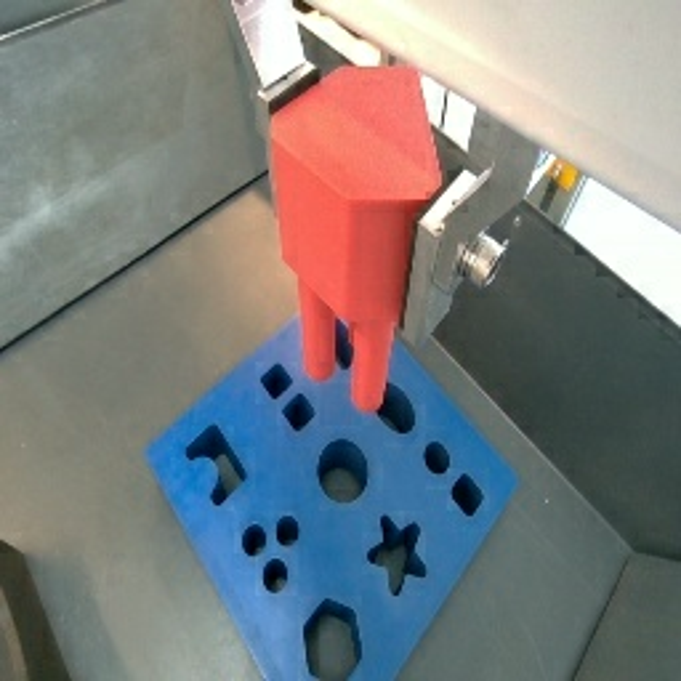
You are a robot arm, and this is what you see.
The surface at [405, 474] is 50 mm above the table.
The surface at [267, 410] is 50 mm above the table.
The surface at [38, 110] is 76 mm above the table.
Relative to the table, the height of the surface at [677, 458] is 87 mm.
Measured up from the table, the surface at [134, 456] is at 0 mm.
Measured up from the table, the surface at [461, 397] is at 0 mm.
